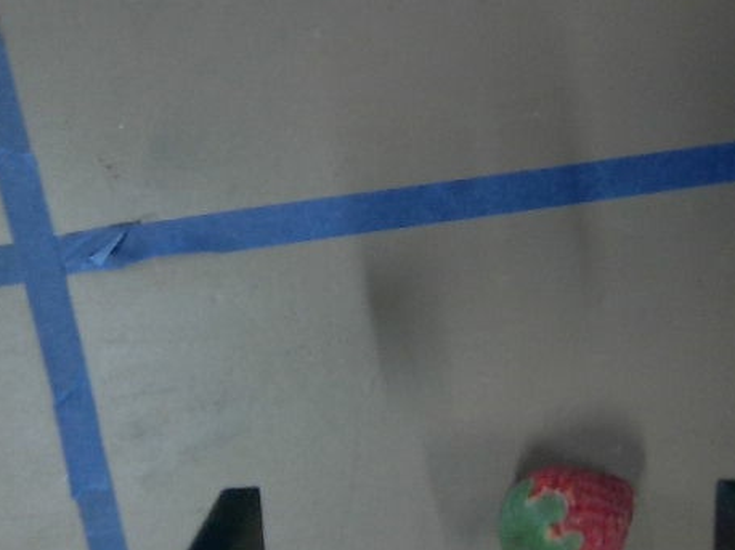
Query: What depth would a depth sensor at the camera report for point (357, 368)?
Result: 19.3 centimetres or so.
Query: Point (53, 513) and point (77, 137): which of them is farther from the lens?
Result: Point (53, 513) sits farther back.
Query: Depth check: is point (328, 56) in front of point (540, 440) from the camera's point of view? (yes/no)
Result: Yes.
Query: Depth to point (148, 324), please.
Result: The depth is 19.1 centimetres.
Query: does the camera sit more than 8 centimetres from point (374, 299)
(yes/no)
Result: Yes.
